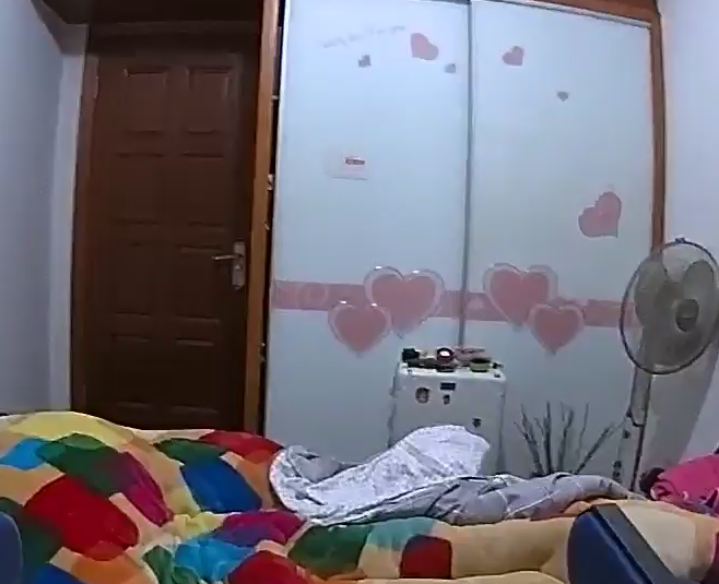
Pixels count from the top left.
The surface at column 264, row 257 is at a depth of 2.35m.
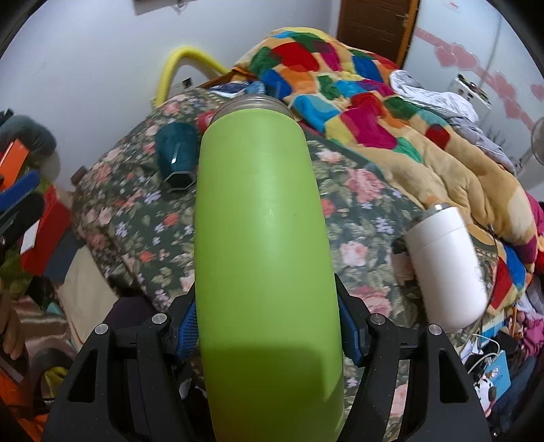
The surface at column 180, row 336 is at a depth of 0.07m.
